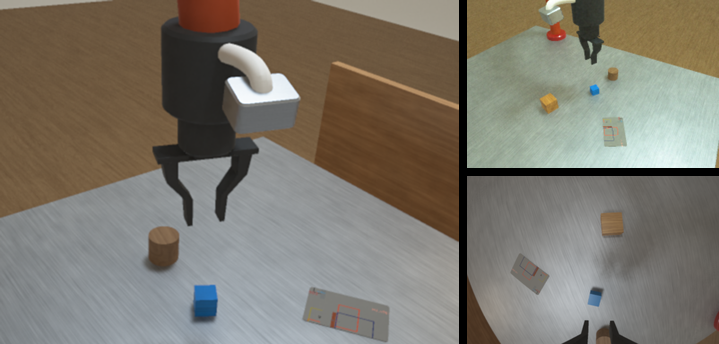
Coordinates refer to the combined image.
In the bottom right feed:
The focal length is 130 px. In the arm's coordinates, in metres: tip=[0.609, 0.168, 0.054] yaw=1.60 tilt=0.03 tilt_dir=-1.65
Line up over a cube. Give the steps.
Cube: at (594, 298)
Spot straight below the gripper: (598, 298)
Gap right in the image ~ -0.008 m
Gap up in the image ~ -0.001 m
Image right, in the arm's axes = (cos(yaw), sin(yaw)) = (cos(1.60), sin(1.60)) = (-0.029, 1.000)
Image up, in the arm's axes = (-sin(yaw), cos(yaw)) = (-1.000, -0.029)
Move = gap right * image right + gap up * image up = -0.008 * (-0.029, 1.000) + (-0.001) * (-1.000, -0.029) = (0.001, -0.008) m
New position = tip + move = (0.609, 0.168) + (0.001, -0.008) = (0.610, 0.160) m
Length of the move = sqrt(0.001**2 + (-0.008)**2) = 0.008 m
Already lined up (within 0.02 m)? 0.008 < 0.02, so yes
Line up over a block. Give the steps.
Block: at (611, 223)
Spot straight below the gripper: (598, 298)
Gap right in the image ~ 0.016 m
Gap up in the image ~ 0.132 m
Image right, in the arm's axes = (cos(yaw), sin(yaw)) = (cos(1.60), sin(1.60)) = (-0.029, 1.000)
Image up, in the arm's axes = (-sin(yaw), cos(yaw)) = (-1.000, -0.029)
Move = gap right * image right + gap up * image up = 0.016 * (-0.029, 1.000) + 0.132 * (-1.000, -0.029) = (-0.132, 0.012) m
New position = tip + move = (0.609, 0.168) + (-0.132, 0.012) = (0.477, 0.180) m
Length of the move = sqrt((-0.132)**2 + 0.012**2) = 0.133 m
Already lined up (within 0.02 m)? 0.133 >= 0.02, so no
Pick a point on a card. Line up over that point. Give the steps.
Card: at (529, 274)
Spot straight below the gripper: (598, 298)
Gap right in the image ~ -0.148 m
Gap up in the image ~ 0.036 m
Image right, in the arm's axes = (cos(yaw), sin(yaw)) = (cos(1.60), sin(1.60)) = (-0.029, 1.000)
Image up, in the arm's axes = (-sin(yaw), cos(yaw)) = (-1.000, -0.029)
Move = gap right * image right + gap up * image up = -0.148 * (-0.029, 1.000) + 0.036 * (-1.000, -0.029) = (-0.032, -0.149) m
New position = tip + move = (0.609, 0.168) + (-0.032, -0.149) = (0.577, 0.019) m
Length of the move = sqrt((-0.032)**2 + (-0.149)**2) = 0.152 m
Already lined up (within 0.02 m)? 0.152 >= 0.02, so no
